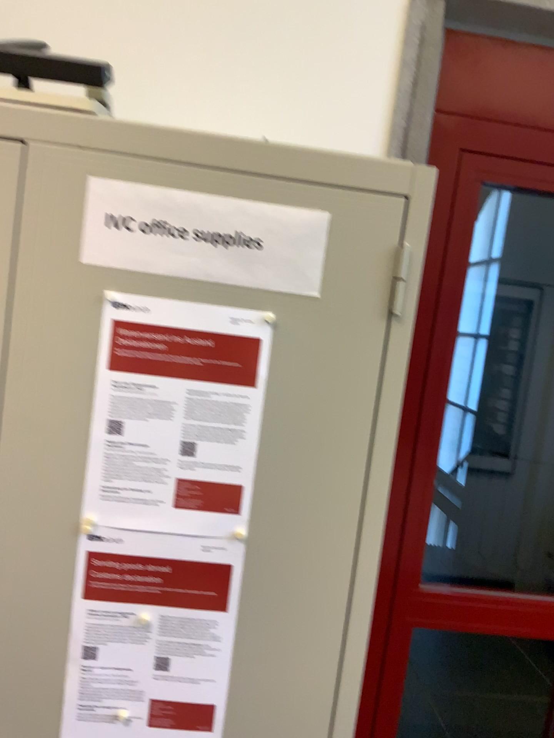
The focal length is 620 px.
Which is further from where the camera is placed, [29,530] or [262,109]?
[262,109]

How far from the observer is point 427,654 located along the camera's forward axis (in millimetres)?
3289

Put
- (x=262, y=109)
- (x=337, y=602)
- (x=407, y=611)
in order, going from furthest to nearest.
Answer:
(x=407, y=611), (x=262, y=109), (x=337, y=602)

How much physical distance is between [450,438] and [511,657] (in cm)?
146

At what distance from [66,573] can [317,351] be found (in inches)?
16.9

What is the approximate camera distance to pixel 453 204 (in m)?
1.37

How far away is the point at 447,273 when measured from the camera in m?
1.39

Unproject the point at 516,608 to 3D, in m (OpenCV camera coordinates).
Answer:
(0.57, 0.59, 1.46)

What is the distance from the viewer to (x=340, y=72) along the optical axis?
128cm

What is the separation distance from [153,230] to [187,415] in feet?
0.77

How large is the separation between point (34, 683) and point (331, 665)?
0.39 metres

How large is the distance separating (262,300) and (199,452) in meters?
0.21

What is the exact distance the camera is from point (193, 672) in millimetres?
809

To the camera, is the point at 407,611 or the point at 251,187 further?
the point at 407,611

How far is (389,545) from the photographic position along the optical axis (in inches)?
55.9

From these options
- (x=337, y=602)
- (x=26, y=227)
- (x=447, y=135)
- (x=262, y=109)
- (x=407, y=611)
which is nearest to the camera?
(x=26, y=227)

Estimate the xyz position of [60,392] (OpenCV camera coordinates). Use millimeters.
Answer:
(-269, 39, 770)

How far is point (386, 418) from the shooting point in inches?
31.4

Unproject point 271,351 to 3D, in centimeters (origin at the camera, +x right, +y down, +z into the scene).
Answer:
(-1, -1, 78)

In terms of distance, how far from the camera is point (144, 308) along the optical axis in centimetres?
76

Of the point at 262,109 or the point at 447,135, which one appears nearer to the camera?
the point at 262,109

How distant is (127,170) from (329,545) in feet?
1.77

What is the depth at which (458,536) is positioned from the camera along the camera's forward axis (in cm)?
468
